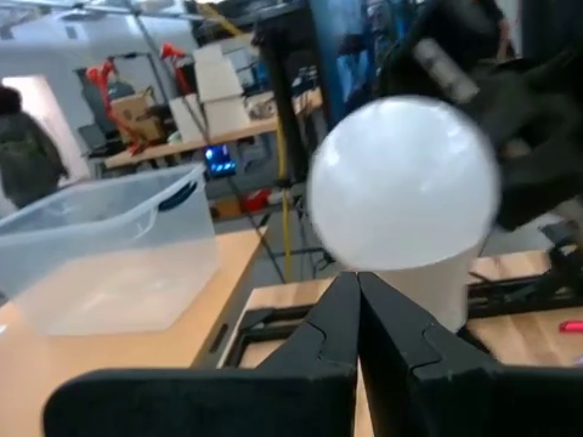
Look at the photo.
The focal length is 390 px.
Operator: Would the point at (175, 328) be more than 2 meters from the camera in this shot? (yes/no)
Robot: No
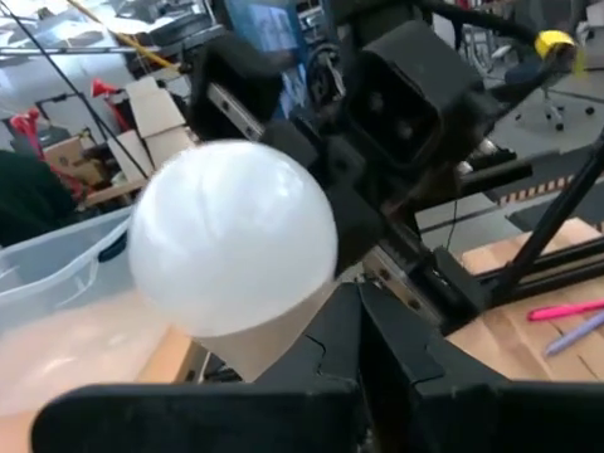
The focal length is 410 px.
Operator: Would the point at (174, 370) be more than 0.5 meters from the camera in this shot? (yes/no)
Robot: Yes
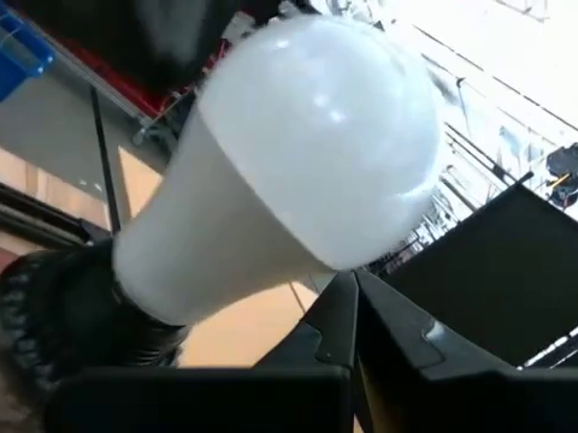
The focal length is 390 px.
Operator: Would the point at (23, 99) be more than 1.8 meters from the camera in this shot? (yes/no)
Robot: Yes
